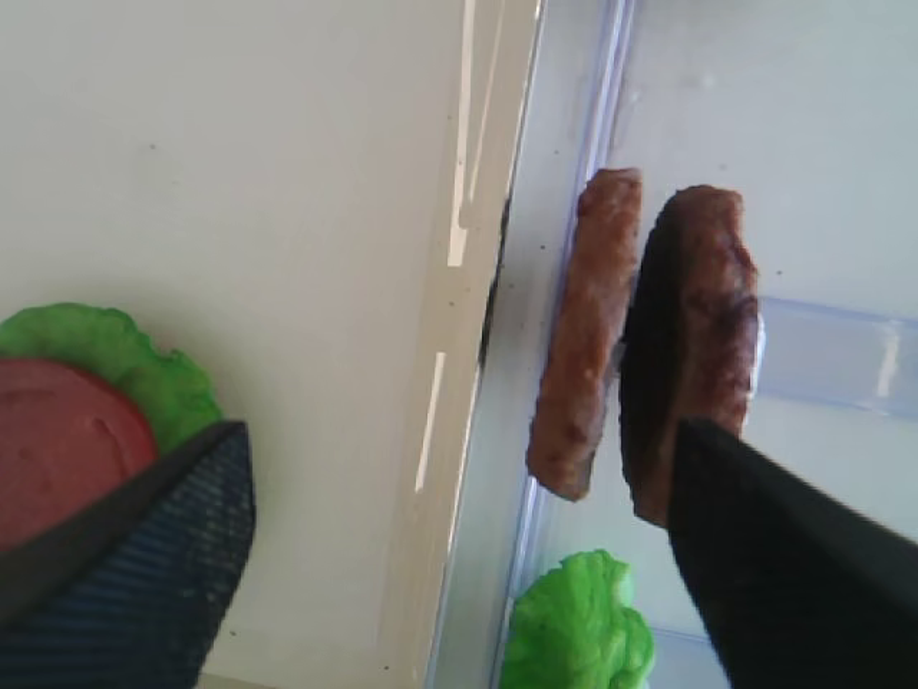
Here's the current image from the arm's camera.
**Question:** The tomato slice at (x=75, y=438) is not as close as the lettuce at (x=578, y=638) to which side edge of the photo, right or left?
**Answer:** right

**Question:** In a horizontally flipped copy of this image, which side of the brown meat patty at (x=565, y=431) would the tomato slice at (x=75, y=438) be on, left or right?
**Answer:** right

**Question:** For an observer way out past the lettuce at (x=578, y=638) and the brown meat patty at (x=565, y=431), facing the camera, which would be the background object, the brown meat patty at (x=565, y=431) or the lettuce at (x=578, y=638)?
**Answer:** the brown meat patty

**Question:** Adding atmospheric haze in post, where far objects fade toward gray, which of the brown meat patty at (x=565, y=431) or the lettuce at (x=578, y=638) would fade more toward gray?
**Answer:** the lettuce

